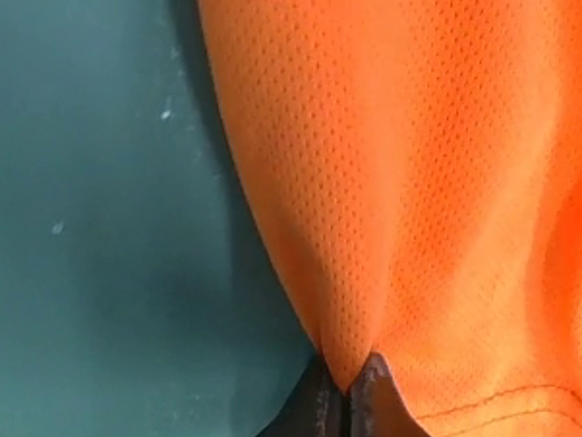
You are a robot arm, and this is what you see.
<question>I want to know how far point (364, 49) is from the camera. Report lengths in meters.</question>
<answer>Around 0.111 m.</answer>
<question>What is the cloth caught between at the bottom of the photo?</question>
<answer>The cloth is caught between the dark jaws of the gripper.</answer>
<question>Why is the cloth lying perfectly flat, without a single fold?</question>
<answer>The cloth isn't perfectly flat; it has visible folds.</answer>
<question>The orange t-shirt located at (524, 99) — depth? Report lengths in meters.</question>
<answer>Around 0.131 m.</answer>
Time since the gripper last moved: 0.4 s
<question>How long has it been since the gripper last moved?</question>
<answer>0.4 s</answer>
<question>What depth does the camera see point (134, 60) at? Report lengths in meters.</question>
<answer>Around 0.108 m.</answer>
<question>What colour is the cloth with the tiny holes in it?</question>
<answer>The cloth is bright orange.</answer>
